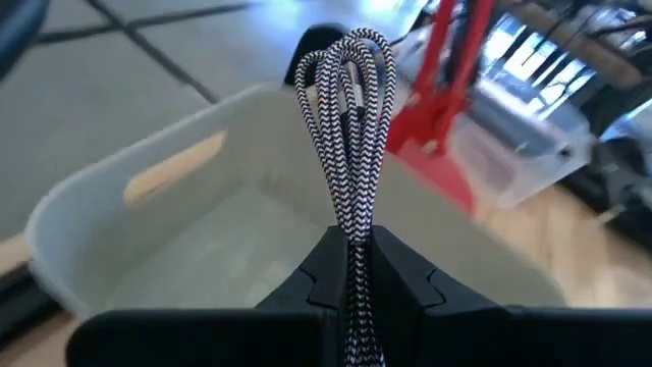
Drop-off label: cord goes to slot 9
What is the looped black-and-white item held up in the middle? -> A bundled braided cord
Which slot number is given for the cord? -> Slot 9
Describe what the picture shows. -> A dark gripper holds a folded black-and-white braided cord above a pale, empty-looking bin, with a blurry red object and other clutter behind it.
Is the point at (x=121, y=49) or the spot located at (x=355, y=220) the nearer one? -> spot located at (x=355, y=220)
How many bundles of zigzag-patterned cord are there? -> There is one bundle.
